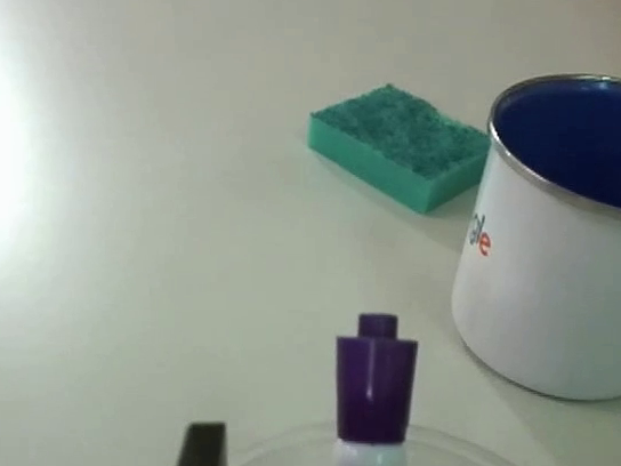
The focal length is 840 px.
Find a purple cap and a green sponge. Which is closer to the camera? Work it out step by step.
Purple cap: at (372, 356), depth ≈ 18.0 cm
Green sponge: at (382, 134), depth ≈ 43.9 cm
Comparison: 18.0 < 43.9
Closer to the camera: purple cap
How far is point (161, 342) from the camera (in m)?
0.333
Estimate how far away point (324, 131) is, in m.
0.445
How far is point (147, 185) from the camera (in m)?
0.414
